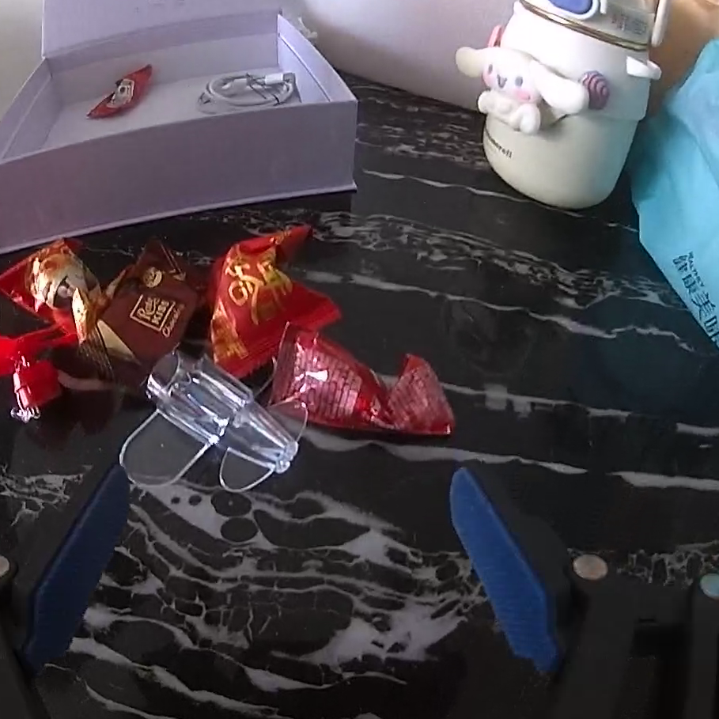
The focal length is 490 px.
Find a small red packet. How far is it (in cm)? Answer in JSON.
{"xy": [342, 394], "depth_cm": 17.3}
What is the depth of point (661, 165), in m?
0.227
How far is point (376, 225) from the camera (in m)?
0.259
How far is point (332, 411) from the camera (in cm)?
17.6
